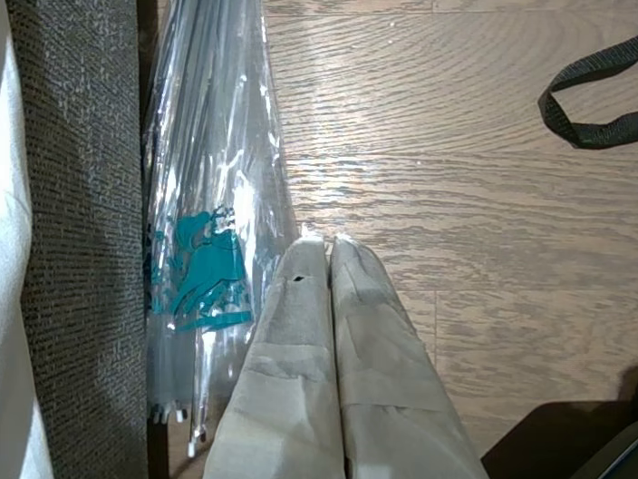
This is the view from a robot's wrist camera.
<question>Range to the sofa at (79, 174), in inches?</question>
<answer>12.6 in</answer>
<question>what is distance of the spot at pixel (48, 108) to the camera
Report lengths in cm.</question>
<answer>28.4 cm</answer>
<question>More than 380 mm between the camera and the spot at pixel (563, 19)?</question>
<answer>Yes</answer>
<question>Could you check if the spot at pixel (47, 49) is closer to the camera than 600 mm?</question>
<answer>Yes</answer>
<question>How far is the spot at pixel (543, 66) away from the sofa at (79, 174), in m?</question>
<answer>0.454 m</answer>
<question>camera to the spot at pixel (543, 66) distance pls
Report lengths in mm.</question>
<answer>587 mm</answer>
